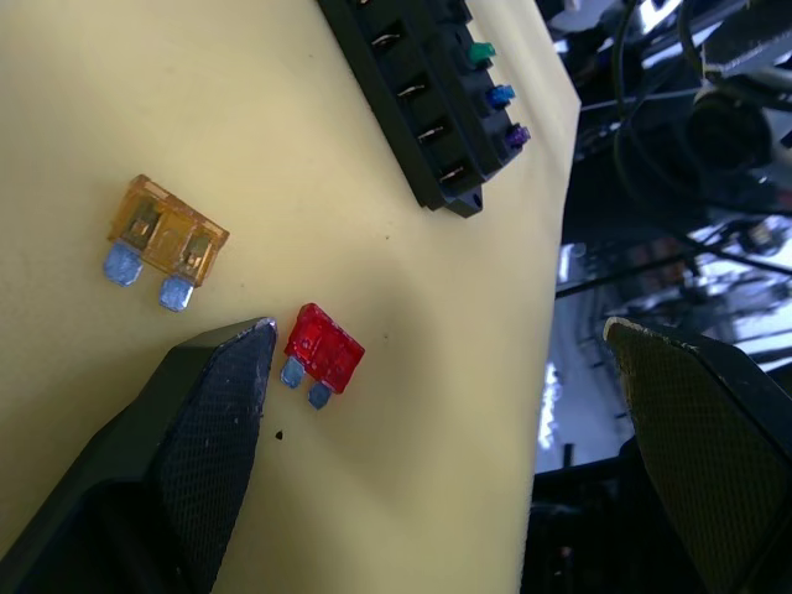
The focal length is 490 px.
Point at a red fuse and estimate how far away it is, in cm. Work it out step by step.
Location: (322, 352)
Opposite edges: (293, 387), (340, 326)
Size in pixels = √((340 − 293)² + (387 − 326)²) = 77 px
Physical size ≈ 1.8 cm
Depth = focal length × physical size ÷ size in pixels = 490 × 1.8 ÷ 77 = 11.5 cm
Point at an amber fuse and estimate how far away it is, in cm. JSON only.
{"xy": [165, 235], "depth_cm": 8.7}
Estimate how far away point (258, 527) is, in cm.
8.5
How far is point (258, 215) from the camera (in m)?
0.110
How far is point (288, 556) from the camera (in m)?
0.088
